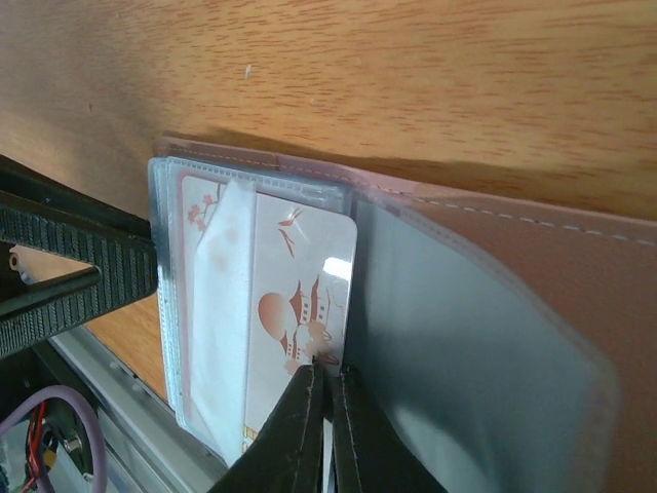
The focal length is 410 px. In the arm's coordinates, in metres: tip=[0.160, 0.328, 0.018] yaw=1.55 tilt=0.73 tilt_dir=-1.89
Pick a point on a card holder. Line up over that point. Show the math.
Card holder: pixel (503, 313)
Going straight down, the gripper lands at: (328, 386)
Error right in the picture: about 0.034 m
Error up in the picture: about 0.027 m
Picture right, in the arm's axes = (cos(yaw), sin(yaw)) = (cos(1.55), sin(1.55)) = (0.021, 1.000)
Picture up, in the arm's axes = (-sin(yaw), cos(yaw)) = (-1.000, 0.021)
Move = error right * picture right + error up * picture up = 0.034 * (0.021, 1.000) + 0.027 * (-1.000, 0.021) = (-0.026, 0.035) m
New position = tip + move = (0.160, 0.328) + (-0.026, 0.035) = (0.134, 0.363) m
Length of the move = sqrt((-0.026)^2 + 0.035^2) = 0.044 m
Lined up before moving (within 0.02 m)? 0.044 >= 0.02, so no
